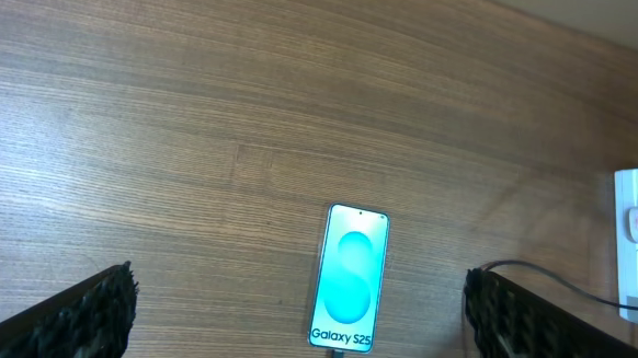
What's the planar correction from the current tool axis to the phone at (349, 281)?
Shift 0.044 m to the right and 0.205 m down.
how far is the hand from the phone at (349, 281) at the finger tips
Estimated at 0.296 m.
